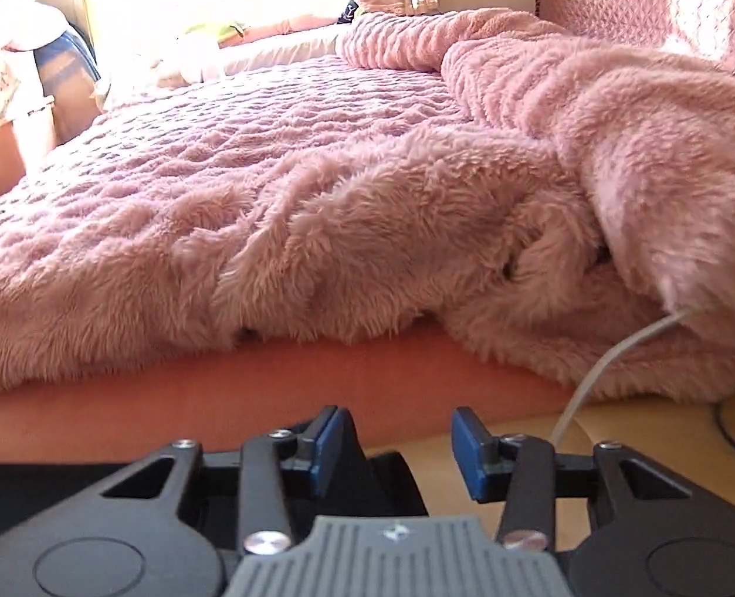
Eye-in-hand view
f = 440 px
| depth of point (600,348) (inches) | 9 |
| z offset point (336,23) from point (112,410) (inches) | 65 |
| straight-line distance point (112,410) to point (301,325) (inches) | 6 |
